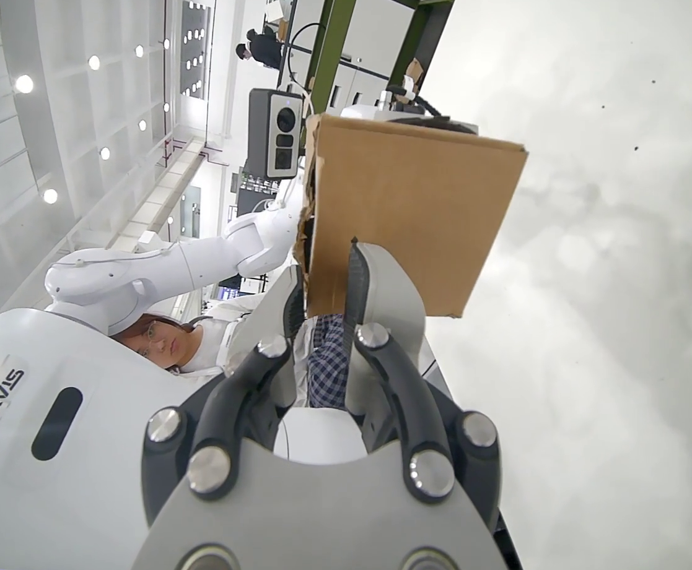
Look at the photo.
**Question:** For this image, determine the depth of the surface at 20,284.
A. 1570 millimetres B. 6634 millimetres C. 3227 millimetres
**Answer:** C

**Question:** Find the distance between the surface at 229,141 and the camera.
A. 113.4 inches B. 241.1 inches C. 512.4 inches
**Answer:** B

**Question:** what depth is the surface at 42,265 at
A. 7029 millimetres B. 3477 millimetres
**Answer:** B

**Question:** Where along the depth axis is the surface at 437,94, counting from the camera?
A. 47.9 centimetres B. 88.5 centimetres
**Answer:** A

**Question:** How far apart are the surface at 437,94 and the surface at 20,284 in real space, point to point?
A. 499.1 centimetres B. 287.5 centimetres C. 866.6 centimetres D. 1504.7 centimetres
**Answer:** A

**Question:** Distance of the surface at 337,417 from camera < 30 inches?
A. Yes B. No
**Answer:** A

